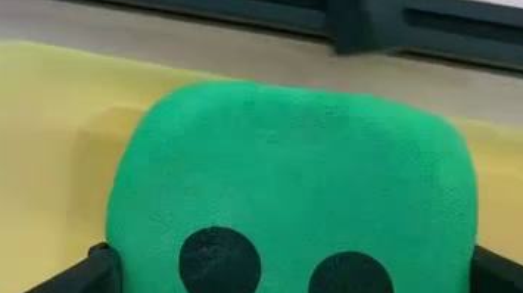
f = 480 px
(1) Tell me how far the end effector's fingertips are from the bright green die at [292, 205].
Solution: 0.021 m.
